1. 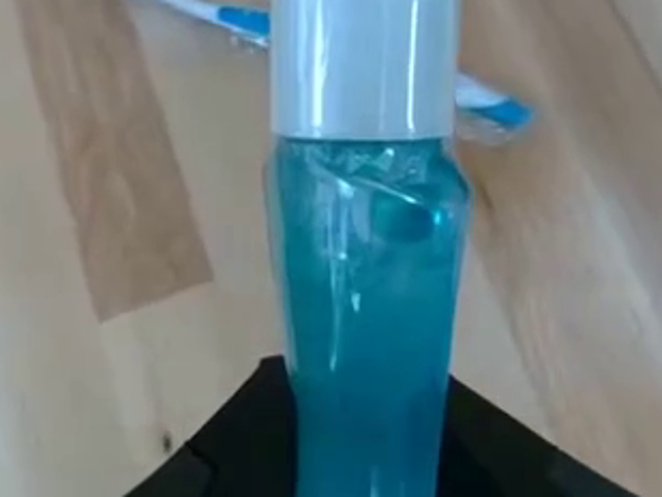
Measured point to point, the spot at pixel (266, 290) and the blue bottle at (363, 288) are 164 millimeters apart.
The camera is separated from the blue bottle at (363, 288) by 79 millimeters.
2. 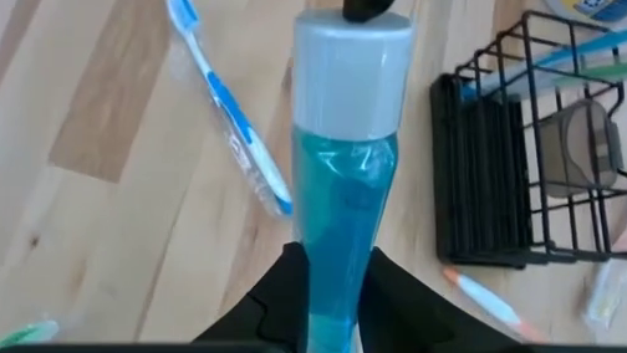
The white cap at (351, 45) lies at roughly 67 millimeters from the camera.
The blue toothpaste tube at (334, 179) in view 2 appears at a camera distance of 77 millimeters.
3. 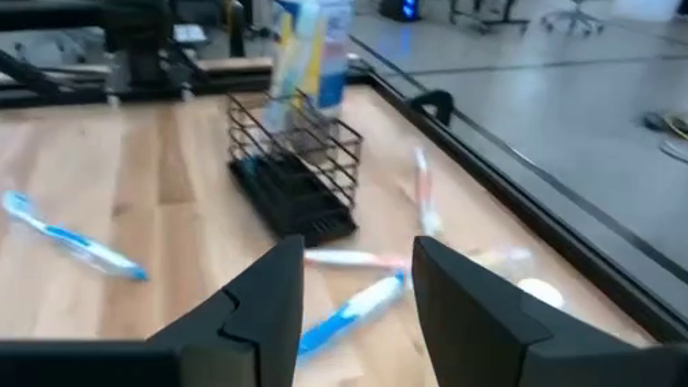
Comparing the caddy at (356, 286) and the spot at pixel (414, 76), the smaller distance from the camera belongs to the caddy at (356, 286).
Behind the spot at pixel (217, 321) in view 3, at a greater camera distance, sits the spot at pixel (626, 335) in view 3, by 287 millimeters.
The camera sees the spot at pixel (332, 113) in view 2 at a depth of 72 millimeters.
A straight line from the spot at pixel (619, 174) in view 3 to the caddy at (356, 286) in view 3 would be 2492 millimeters long.
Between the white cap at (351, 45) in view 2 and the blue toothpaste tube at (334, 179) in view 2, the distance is 24 millimeters.
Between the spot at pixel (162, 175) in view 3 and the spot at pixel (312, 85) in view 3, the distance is 238 millimeters.
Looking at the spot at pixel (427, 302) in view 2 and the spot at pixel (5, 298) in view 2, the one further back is the spot at pixel (5, 298) in view 2.
